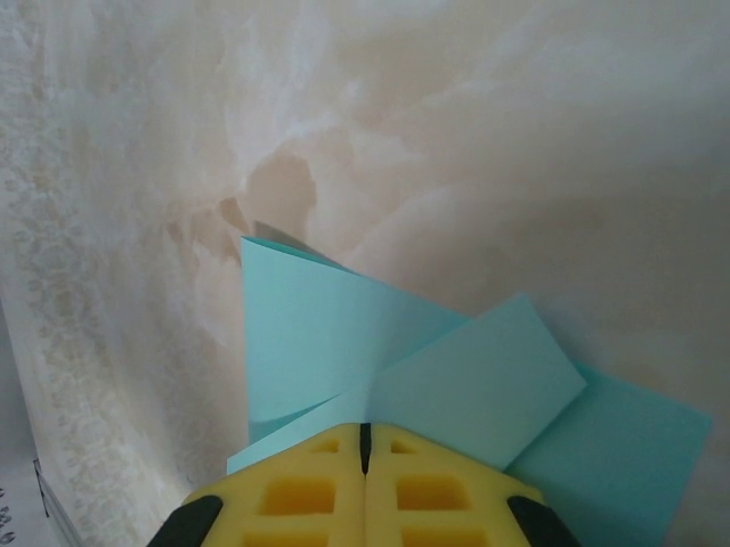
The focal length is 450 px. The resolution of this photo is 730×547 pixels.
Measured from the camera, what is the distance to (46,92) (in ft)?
0.703

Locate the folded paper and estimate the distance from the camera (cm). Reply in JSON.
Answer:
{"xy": [331, 331], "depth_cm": 9.6}

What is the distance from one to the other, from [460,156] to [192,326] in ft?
0.370

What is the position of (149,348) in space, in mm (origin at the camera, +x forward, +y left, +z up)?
(181, 87, -28)

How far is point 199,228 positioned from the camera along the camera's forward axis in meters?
0.132

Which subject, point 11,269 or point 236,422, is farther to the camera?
point 11,269

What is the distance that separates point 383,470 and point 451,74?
0.202 ft

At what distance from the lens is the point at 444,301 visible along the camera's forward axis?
0.250 ft

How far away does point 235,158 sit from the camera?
11.1 centimetres

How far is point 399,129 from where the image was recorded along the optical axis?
0.075m

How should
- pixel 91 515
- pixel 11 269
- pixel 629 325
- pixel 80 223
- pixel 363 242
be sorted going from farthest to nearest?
1. pixel 11 269
2. pixel 91 515
3. pixel 80 223
4. pixel 363 242
5. pixel 629 325

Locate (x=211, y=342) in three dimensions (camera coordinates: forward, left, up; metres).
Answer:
(0.140, 0.048, -0.020)

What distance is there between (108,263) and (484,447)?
18.5cm

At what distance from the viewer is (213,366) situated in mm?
143

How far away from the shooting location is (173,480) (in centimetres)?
19.3

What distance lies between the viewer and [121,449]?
0.803 feet

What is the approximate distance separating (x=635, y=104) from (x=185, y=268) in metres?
0.129

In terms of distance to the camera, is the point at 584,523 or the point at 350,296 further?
the point at 350,296
